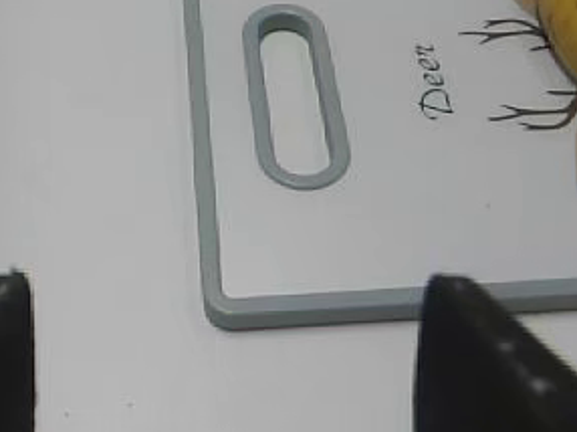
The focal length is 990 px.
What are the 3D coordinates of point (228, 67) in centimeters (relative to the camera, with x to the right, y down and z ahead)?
(-2.8, -7.0, 46.5)

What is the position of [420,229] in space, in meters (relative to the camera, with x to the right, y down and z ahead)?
(0.054, 0.005, 0.418)

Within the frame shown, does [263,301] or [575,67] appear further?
[575,67]

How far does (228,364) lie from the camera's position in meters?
0.386

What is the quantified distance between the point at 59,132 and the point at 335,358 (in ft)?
0.532

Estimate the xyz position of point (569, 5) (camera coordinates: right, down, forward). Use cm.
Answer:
(12.8, -9.6, 45.5)

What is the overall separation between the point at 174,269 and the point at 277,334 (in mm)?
50

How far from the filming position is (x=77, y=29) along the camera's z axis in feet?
1.585

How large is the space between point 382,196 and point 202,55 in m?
0.114

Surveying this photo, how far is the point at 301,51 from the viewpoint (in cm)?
47.5

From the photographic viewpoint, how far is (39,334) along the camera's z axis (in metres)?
0.389

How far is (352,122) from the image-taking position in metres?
0.448

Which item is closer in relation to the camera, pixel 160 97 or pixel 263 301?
pixel 263 301

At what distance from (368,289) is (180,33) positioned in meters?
0.167

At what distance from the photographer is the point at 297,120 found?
0.450 meters

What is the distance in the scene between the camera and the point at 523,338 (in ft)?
0.346

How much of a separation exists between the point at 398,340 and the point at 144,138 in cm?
14.3

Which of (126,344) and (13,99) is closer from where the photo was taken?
(126,344)

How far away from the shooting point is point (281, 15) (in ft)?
1.589

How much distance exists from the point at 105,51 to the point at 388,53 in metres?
0.137

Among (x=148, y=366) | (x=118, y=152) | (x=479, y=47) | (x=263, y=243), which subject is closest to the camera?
(x=148, y=366)

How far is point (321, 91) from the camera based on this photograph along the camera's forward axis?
1.499 ft

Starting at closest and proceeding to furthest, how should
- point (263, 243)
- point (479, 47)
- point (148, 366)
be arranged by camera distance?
point (148, 366)
point (263, 243)
point (479, 47)
